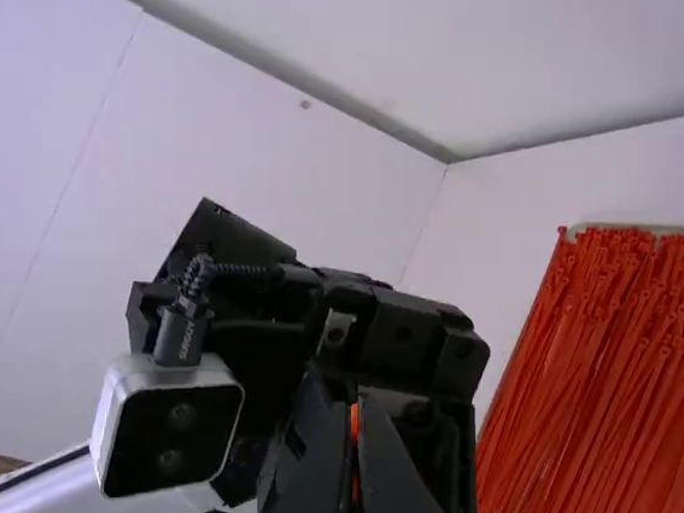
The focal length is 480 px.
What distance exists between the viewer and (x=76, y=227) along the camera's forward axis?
785 millimetres

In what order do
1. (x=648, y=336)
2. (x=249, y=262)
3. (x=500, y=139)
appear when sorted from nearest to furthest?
(x=249, y=262), (x=648, y=336), (x=500, y=139)

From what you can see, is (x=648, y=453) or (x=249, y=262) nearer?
(x=249, y=262)

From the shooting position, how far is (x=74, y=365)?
80.2cm

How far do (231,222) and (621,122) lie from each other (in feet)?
1.715

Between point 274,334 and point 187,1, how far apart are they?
2.508 feet

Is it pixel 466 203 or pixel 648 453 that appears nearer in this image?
pixel 648 453

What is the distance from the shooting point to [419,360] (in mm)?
183

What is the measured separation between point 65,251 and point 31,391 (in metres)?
0.240

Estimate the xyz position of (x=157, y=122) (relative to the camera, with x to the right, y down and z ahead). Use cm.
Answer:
(-31.2, -22.7, 80.2)

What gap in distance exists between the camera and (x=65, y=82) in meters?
0.766

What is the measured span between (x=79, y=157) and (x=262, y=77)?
0.334 metres

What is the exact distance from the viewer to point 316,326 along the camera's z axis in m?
0.184

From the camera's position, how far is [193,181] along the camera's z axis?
2.705 ft

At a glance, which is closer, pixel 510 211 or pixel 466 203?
pixel 510 211

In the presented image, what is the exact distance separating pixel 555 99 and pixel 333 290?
1.714 feet

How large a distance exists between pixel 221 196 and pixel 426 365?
0.715 meters

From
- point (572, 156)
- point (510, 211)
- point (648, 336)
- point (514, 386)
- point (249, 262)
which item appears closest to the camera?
point (249, 262)

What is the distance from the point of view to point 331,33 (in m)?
0.662

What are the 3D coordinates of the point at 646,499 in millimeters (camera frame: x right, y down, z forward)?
(223, 178, 340)

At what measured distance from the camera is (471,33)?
0.522m

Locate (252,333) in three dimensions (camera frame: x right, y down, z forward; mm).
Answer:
(-34, 30, 183)

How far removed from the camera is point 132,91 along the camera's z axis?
2.591 ft
